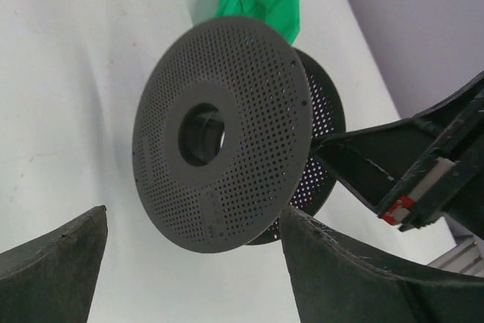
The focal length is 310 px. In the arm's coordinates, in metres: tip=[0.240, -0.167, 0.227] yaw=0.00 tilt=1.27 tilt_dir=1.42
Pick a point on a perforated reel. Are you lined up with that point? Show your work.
Perforated reel: pixel (235, 87)
Going straight down, the gripper lands at: (106, 259)
Error right in the image ≈ 0.052 m
Error up in the image ≈ 0.113 m
Image right, in the arm's axes = (cos(yaw), sin(yaw)) = (cos(0.00), sin(0.00)) = (1.000, 0.000)
Image up, in the arm's axes = (-sin(yaw), cos(yaw)) = (0.000, 1.000)
Move = error right × image right + error up × image up = 0.052 × (1.000, 0.000) + 0.113 × (0.000, 1.000) = (0.052, 0.113) m
Target = tip + move = (0.240, -0.167) + (0.052, 0.113) = (0.292, -0.054) m
Length of the move = √(0.052² + 0.113²) = 0.124 m
Lined up (within 0.02 m)? 0.124 ≥ 0.02, so no
